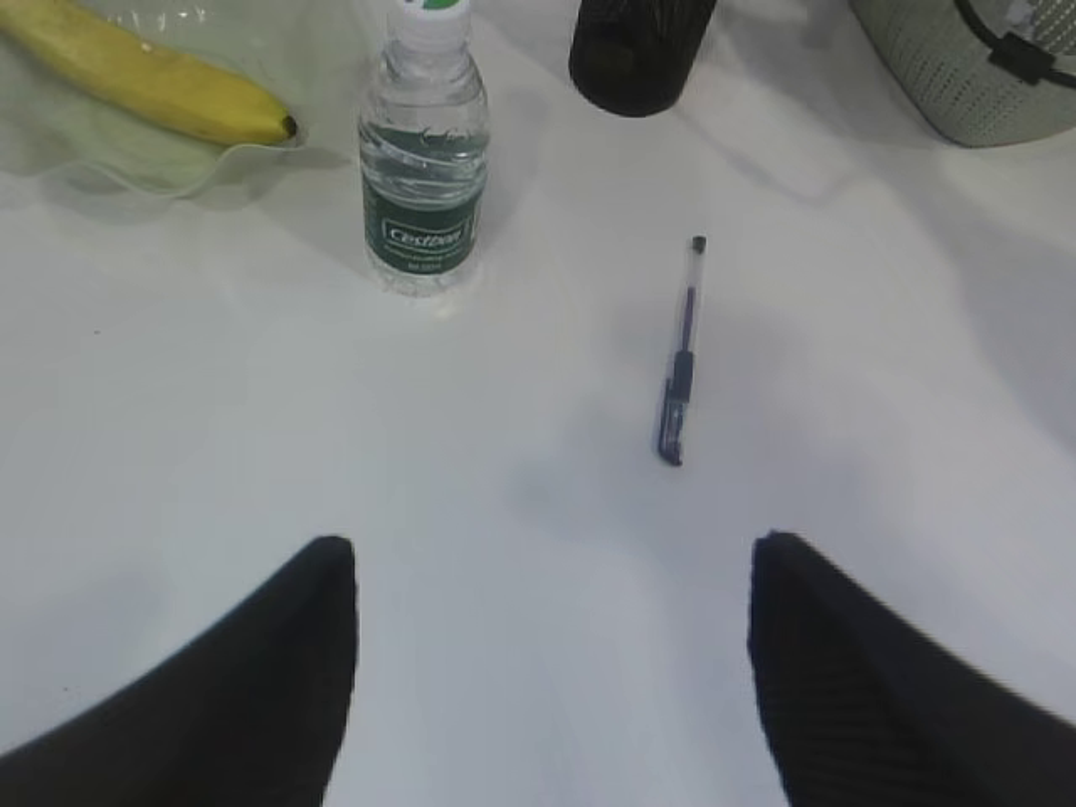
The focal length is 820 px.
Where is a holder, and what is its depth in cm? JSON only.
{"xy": [641, 41], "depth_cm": 49.9}
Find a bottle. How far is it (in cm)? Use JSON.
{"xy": [421, 168], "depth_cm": 36.7}
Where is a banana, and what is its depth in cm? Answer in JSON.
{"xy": [145, 74], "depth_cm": 45.0}
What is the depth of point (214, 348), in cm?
42.1
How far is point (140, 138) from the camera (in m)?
0.471
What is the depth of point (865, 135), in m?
0.566
